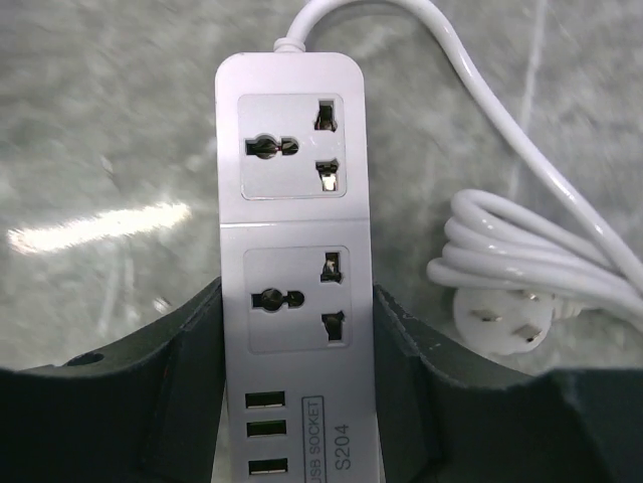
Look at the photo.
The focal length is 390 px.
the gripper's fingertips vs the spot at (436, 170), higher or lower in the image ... Lower.
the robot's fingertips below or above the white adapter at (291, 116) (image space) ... Below.
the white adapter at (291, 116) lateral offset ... Left by 4 millimetres.
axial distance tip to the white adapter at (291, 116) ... 33 millimetres.
